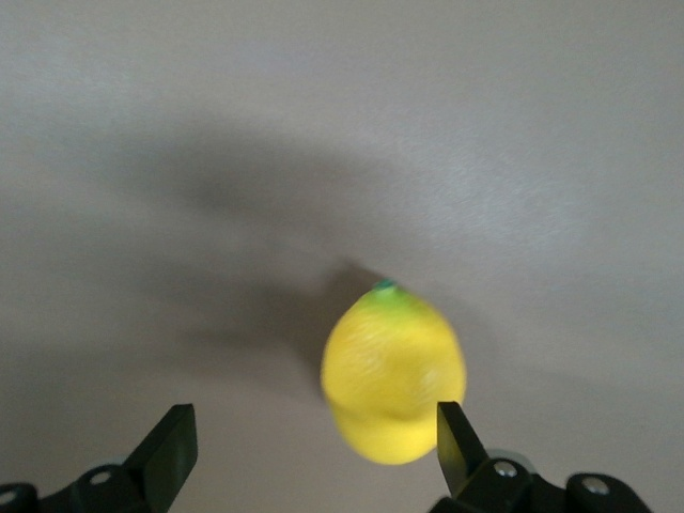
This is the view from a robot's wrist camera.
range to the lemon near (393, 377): 16.5cm
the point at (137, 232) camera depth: 20.8cm
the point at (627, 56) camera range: 19.3cm
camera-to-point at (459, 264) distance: 20.9cm
